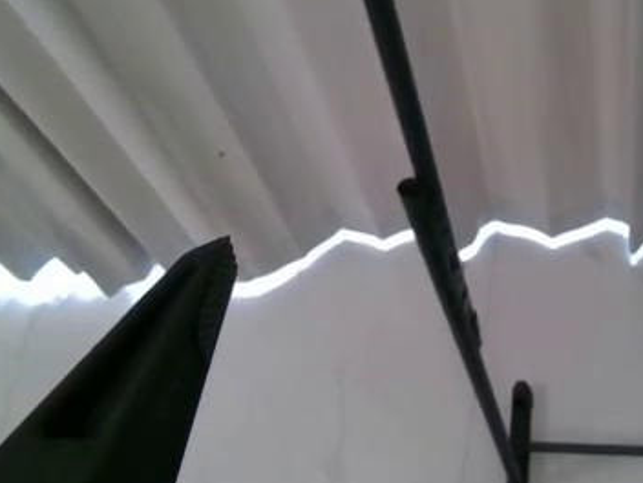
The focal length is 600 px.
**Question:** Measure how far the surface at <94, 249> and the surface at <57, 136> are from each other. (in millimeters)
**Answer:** 340 mm

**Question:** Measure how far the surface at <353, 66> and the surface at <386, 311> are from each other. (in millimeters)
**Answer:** 532 mm

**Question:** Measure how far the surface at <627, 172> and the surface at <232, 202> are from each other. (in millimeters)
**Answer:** 853 mm

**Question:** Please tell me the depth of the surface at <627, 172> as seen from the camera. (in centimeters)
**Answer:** 110.1 cm

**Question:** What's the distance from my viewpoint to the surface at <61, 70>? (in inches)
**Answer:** 46.9 in

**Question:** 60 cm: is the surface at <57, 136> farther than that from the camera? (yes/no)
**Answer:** yes

